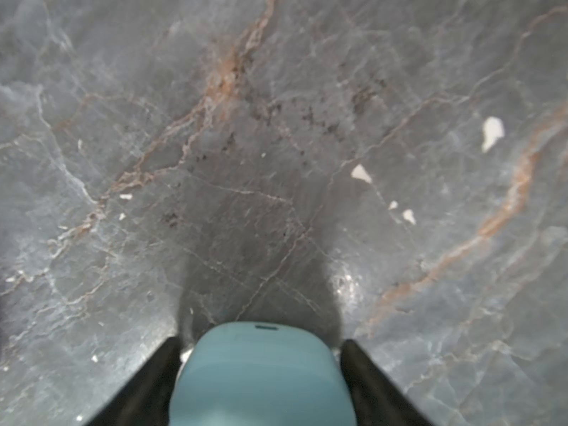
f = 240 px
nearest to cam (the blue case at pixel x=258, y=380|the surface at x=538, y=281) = the blue case at pixel x=258, y=380
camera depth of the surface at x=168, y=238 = 87 mm
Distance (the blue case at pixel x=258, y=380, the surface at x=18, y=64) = 123 mm
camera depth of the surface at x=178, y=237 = 87 mm
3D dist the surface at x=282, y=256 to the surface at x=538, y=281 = 105 mm
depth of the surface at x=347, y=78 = 83 mm
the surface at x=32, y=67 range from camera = 71 mm
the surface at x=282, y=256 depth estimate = 93 mm
